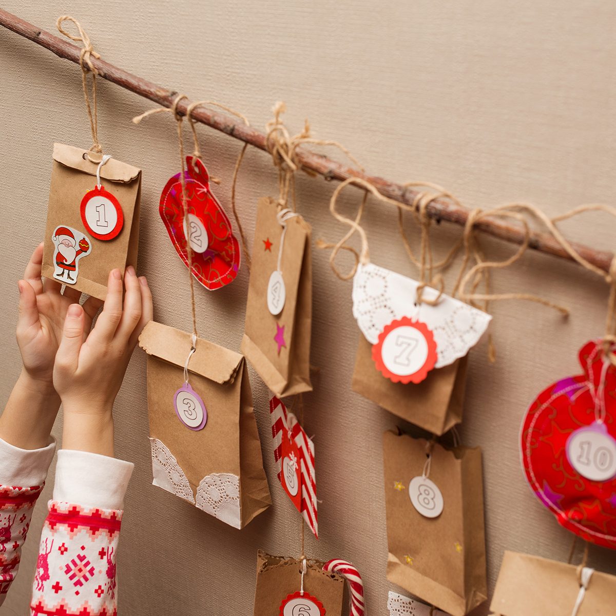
The estimated depth of the red round number tag at pixel x=405, y=351 from the camera is 33.4 inches.
When the small white tag at pixel x=404, y=350 and the kraft paper bag at pixel x=224, y=431 are compared by distance to the camera, the closer is the small white tag.
By real-world size, the winner out of the kraft paper bag at pixel x=224, y=431 and the red foil ornament at pixel x=201, y=227 is the kraft paper bag.
Tip to tip, the white string loop at pixel x=283, y=224 measures about 2.3 inches.
distance from the kraft paper bag at pixel x=224, y=431 to the small white tag at pixel x=404, y=350 is roughly 10.7 inches
The physical width of the red round number tag at pixel x=405, y=351 comes out to 2.1 inches.
